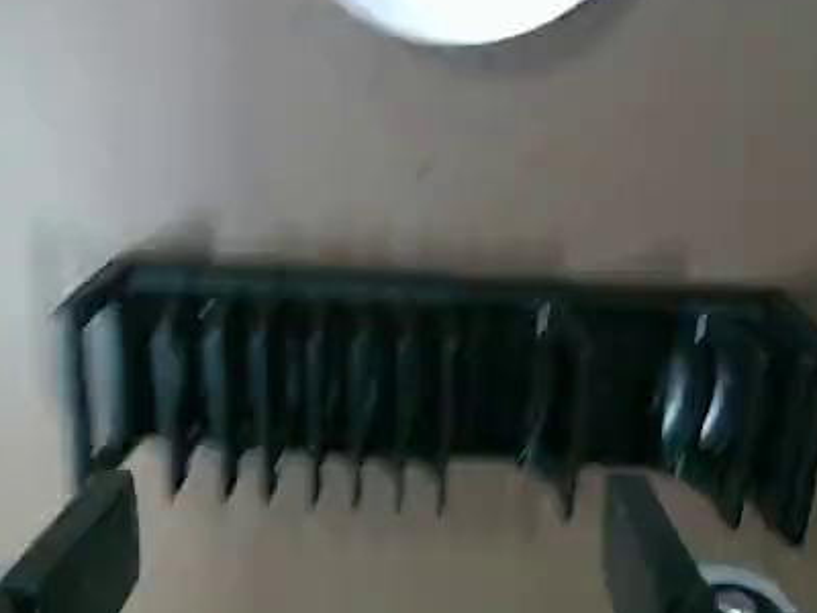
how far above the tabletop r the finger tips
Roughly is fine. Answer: 12 inches
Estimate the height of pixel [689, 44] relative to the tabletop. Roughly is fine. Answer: 0 inches
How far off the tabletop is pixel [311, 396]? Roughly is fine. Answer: 2 inches
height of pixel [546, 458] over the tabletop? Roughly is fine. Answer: 1 inch
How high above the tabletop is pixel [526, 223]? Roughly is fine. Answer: 0 inches
